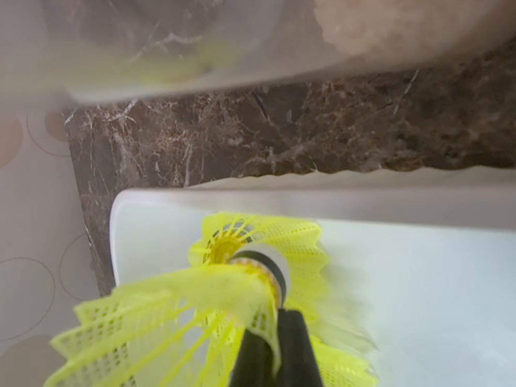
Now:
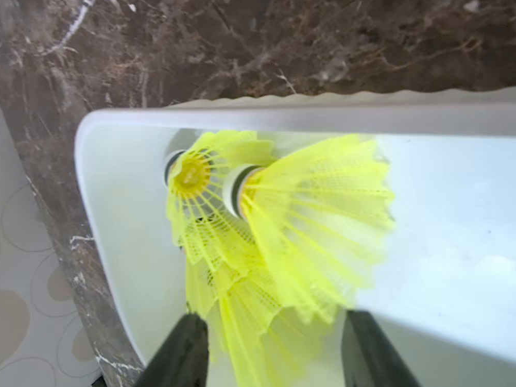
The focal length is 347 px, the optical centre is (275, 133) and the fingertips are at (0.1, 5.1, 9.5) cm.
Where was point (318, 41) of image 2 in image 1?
[353, 140]
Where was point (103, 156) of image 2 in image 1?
[137, 231]
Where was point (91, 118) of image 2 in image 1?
[123, 196]
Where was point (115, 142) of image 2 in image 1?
[149, 218]
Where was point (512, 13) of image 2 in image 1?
out of view
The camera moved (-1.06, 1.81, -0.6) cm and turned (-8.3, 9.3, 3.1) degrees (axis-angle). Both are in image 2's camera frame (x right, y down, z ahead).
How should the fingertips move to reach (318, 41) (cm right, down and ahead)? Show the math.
In image 1: (353, 140)
Lens distortion: small, but non-square pixels can throw off triangulation
Depth by eye ≈ 15.1 cm
Right of the camera ≈ 1.9 cm
Down from the camera ≈ -3.7 cm
From the fingertips = (right, down, depth) − fingertips = (1.9, -3.7, 15.1) − (0.1, 5.1, 9.5) = (1.8, -8.8, 5.6) cm
Between the fingers? no
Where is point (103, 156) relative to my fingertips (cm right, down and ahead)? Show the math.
In image 1: (137, 231)
Lens distortion: small, but non-square pixels can throw off triangulation
Depth by eye ≈ 18.8 cm
Right of the camera = (x − centre x) × depth ÷ focal length = (103 − 275) × 18.8 ÷ 347 = -9.3 cm
Down from the camera = (y − centre y) × depth ÷ focal length = (156 − 133) × 18.8 ÷ 347 = 1.2 cm
From the fingertips = (right, down, depth) − fingertips = (-9.3, 1.2, 18.8) − (0.1, 5.1, 9.5) = (-9.4, -3.9, 9.3) cm
Between the fingers? no
